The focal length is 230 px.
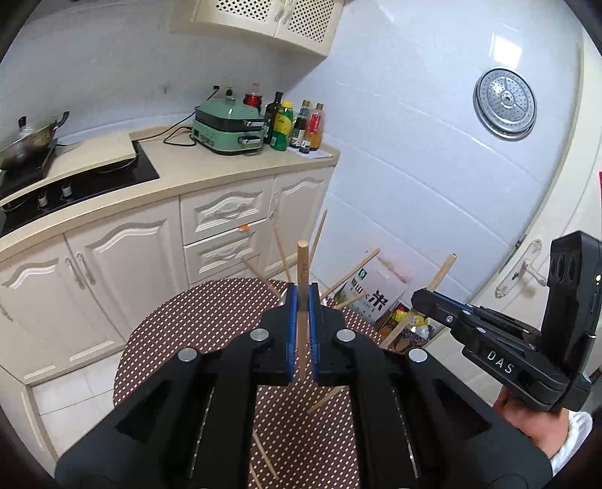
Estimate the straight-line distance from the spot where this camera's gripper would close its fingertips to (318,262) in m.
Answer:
1.361

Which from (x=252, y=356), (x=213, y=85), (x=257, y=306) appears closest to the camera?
(x=252, y=356)

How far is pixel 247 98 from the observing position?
40.02 inches

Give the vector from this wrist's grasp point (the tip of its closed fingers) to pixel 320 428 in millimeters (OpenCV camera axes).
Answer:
(30, 290, 152)

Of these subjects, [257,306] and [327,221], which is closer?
[257,306]

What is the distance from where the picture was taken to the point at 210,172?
71.3 centimetres

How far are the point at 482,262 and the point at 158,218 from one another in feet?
4.111

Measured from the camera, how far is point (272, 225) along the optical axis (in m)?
1.092

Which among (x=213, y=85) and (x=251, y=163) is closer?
(x=251, y=163)

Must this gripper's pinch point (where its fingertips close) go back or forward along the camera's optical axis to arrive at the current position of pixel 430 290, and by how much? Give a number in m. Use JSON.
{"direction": "forward", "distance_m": 0.027}

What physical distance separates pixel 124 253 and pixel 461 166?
126.2 cm

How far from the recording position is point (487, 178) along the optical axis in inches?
27.02

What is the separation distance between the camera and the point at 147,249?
640mm

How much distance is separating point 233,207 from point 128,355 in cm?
63.9

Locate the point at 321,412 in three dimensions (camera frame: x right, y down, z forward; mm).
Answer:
(33, 308, 309)

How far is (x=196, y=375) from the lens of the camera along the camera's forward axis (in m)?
0.055

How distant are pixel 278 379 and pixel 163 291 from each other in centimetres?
93.0

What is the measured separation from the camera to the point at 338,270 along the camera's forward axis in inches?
54.36

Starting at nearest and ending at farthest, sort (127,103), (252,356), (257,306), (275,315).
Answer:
(252,356) < (275,315) < (257,306) < (127,103)

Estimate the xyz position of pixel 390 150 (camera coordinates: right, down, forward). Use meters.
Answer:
(0.397, -0.370, 0.949)

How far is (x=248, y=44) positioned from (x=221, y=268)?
1.164 m

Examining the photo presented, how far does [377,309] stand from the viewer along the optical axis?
1.037m

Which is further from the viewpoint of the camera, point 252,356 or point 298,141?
point 298,141

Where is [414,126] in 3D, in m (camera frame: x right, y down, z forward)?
(0.477, -0.452, 0.837)

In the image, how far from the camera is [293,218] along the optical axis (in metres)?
1.189

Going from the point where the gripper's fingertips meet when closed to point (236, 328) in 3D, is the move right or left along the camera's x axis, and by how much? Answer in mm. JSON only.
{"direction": "left", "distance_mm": 128}

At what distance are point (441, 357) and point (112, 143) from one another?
61.67 inches
